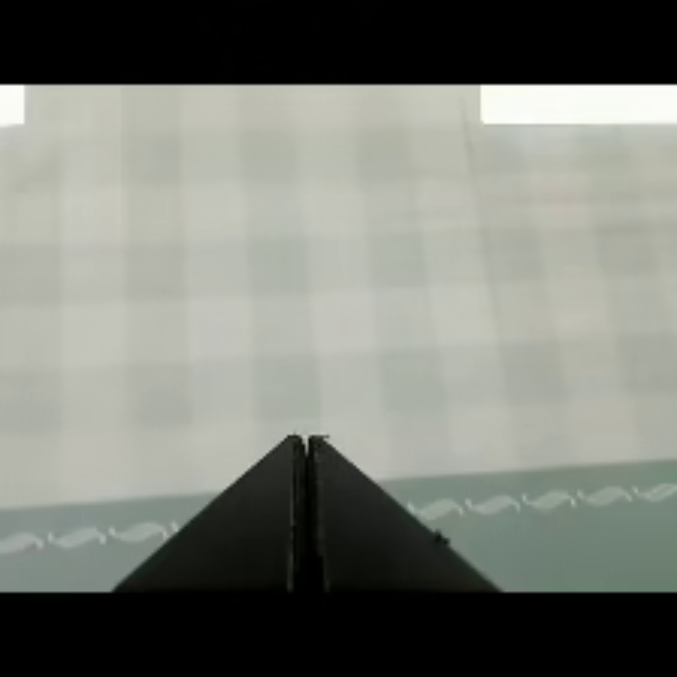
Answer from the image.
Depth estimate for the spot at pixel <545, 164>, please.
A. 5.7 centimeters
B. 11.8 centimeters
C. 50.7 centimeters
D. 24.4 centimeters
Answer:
C. 50.7 centimeters
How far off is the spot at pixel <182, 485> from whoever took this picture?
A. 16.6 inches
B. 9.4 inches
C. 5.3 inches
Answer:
A. 16.6 inches
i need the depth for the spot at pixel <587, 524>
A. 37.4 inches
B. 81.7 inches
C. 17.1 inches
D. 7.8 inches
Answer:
C. 17.1 inches
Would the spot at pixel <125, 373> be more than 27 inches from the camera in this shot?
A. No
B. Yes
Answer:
A. No
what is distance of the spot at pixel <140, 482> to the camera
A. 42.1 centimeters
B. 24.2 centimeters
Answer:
A. 42.1 centimeters
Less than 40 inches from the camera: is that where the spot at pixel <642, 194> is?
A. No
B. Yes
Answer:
B. Yes
